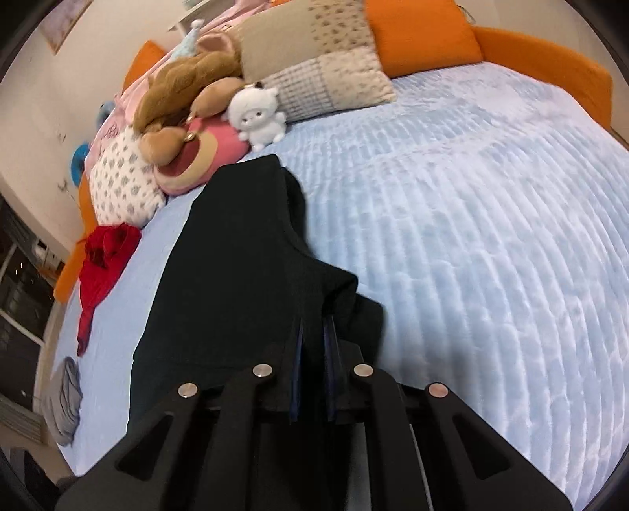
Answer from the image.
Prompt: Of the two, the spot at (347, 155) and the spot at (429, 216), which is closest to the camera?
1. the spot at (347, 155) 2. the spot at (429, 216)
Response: 2.

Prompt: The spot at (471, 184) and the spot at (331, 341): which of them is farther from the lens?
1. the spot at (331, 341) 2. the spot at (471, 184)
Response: 2.

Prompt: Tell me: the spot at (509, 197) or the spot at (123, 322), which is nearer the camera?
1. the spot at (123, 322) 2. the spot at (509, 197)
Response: 2.

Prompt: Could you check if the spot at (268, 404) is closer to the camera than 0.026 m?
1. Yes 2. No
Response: 2.

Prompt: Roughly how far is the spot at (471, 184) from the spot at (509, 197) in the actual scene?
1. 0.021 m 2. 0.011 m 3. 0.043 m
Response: 3.

